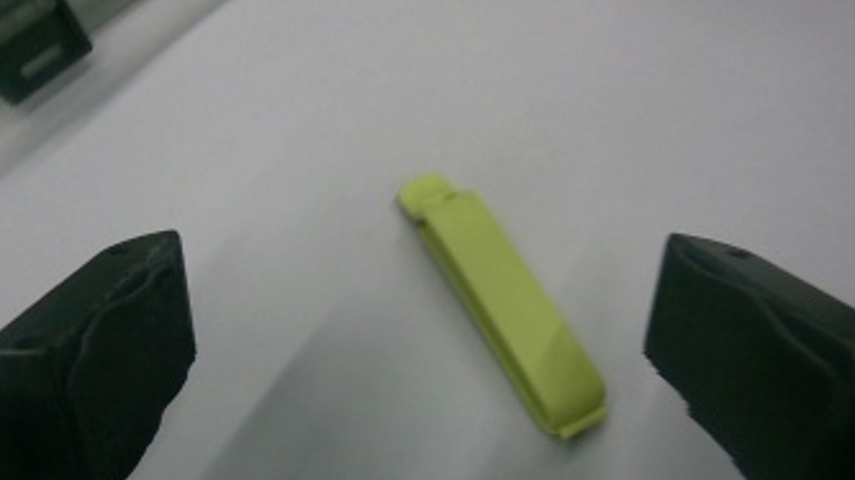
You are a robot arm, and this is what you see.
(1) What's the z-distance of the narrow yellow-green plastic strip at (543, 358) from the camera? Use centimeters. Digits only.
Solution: 10.9
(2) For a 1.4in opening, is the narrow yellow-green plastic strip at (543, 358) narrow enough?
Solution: yes
